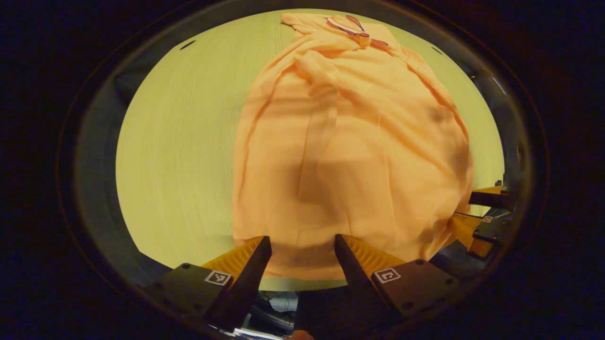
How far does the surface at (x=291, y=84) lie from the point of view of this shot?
The camera is 0.141 m from the surface at (x=291, y=84).

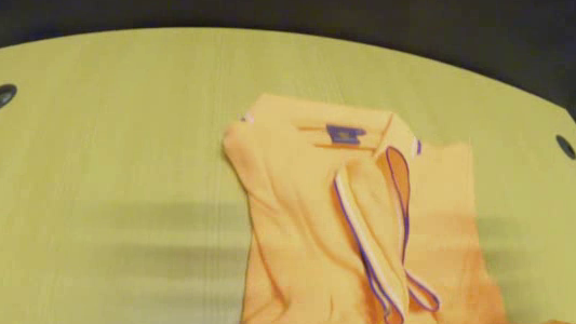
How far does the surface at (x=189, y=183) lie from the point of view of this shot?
The camera is 0.335 m from the surface at (x=189, y=183).

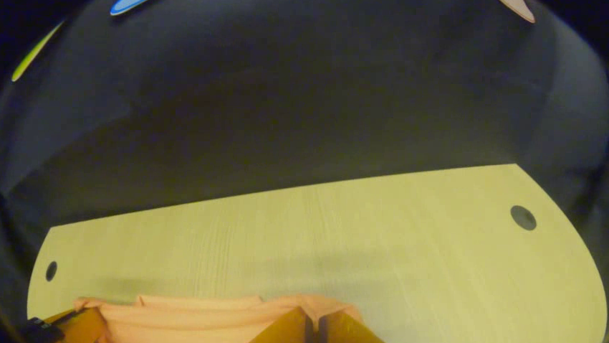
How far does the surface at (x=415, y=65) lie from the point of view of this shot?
The camera is 0.239 m from the surface at (x=415, y=65).

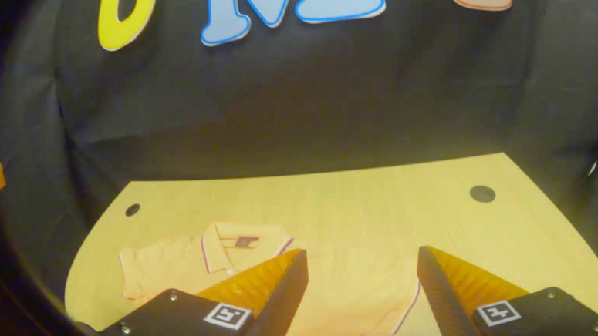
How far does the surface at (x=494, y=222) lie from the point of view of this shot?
The camera is 0.317 m from the surface at (x=494, y=222).

